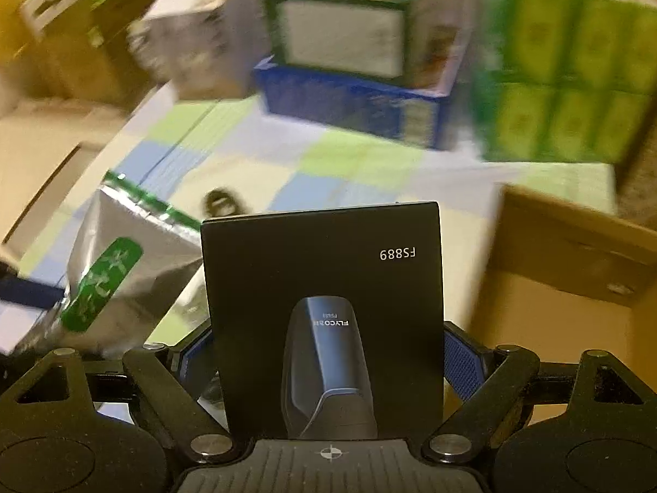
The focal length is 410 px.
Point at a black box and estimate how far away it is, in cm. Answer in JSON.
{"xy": [372, 260], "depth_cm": 10.9}
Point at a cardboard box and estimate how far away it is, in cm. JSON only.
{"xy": [357, 6], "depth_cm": 41.1}
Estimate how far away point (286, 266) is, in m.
0.107
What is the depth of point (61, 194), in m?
0.881
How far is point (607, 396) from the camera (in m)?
0.070
